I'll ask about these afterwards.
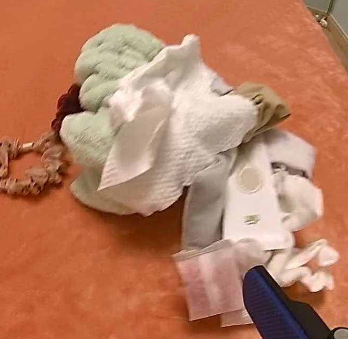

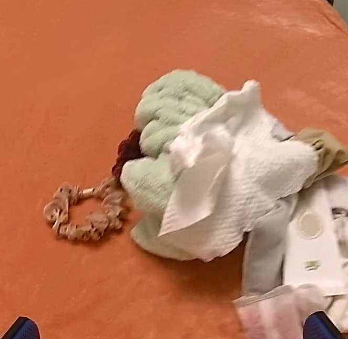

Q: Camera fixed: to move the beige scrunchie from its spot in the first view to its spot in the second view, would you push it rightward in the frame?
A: yes
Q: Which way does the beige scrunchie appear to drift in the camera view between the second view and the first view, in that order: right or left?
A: left
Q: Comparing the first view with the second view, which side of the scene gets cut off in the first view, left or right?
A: left
